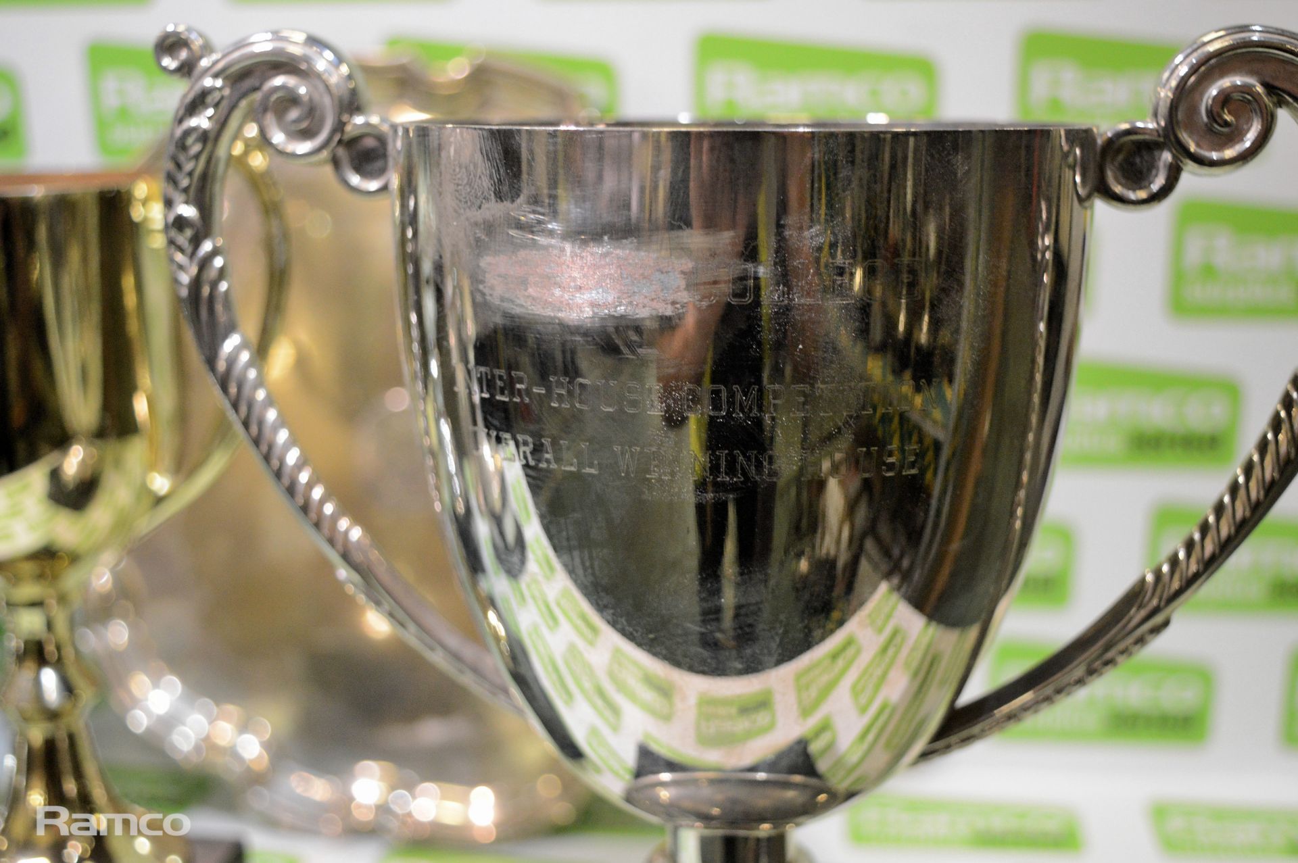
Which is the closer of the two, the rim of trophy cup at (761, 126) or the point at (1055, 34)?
rim of trophy cup at (761, 126)
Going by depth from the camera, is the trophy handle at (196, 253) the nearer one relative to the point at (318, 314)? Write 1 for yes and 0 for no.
1
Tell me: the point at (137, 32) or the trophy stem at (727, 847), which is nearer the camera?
trophy stem at (727, 847)
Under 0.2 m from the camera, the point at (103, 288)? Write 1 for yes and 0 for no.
0
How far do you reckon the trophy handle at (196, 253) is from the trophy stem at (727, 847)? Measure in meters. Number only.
0.156
